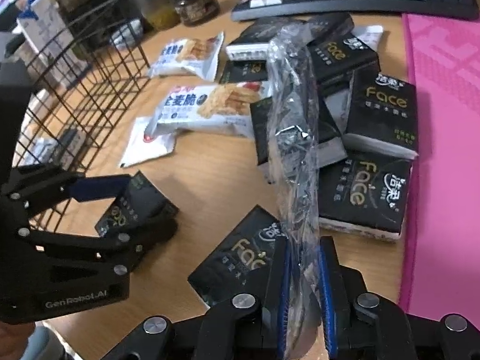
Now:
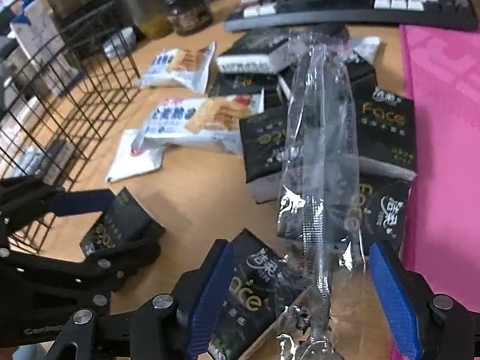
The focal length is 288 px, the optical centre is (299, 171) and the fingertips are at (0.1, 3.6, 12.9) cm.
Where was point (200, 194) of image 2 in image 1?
[212, 176]
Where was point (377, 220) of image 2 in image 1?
[381, 195]
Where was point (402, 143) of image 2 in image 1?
[404, 125]
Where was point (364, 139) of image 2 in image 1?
[368, 120]
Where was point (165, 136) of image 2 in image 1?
[178, 122]
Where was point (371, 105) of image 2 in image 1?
[374, 89]
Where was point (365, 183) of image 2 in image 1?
[369, 161]
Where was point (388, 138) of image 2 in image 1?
[390, 120]
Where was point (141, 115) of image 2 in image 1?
[152, 103]
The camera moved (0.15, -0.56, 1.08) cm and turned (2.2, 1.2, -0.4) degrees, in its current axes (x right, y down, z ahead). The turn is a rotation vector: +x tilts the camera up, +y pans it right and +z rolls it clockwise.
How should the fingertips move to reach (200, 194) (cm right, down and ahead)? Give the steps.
Match in image 1: (212, 176)
Lens distortion: small
With the camera's turn undone = (212, 176) rotated by (-2.2, -1.2, 0.4) degrees = (205, 187)
Shift in y = 187 − 194 = -7 px, too small to triangulate
Estimated depth ≈ 19.6 cm
Right of the camera ≈ -7.1 cm
Down from the camera ≈ 1.6 cm
Offset = (right, down, depth) − fingertips = (-7.1, 1.6, 19.6) − (0.1, 3.6, 12.9) = (-7.2, -2.0, 6.7) cm
Would the fingertips close on that exact spot? no
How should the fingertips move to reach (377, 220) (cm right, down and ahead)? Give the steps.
Match in image 1: (381, 195)
Lens distortion: too large to triangulate
Estimated depth ≈ 13.7 cm
Right of the camera ≈ 3.9 cm
Down from the camera ≈ 2.4 cm
Offset = (right, down, depth) − fingertips = (3.9, 2.4, 13.7) − (0.1, 3.6, 12.9) = (3.8, -1.2, 0.8) cm
Would the fingertips close on that exact spot? maybe
